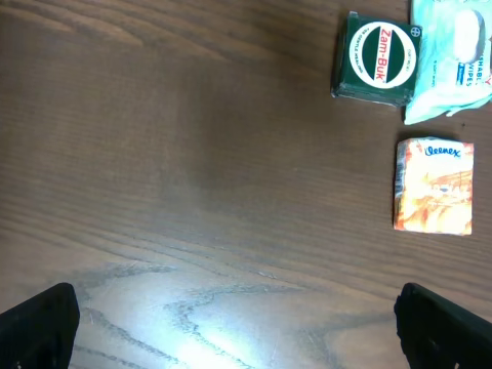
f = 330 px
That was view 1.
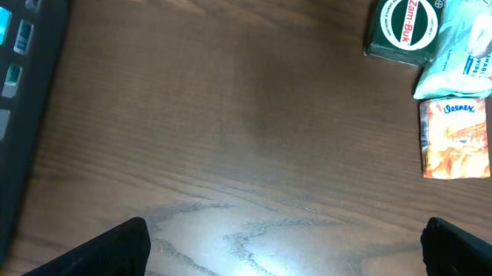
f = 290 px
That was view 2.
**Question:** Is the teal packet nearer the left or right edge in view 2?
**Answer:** right

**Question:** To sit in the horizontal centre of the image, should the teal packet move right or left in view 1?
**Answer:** left

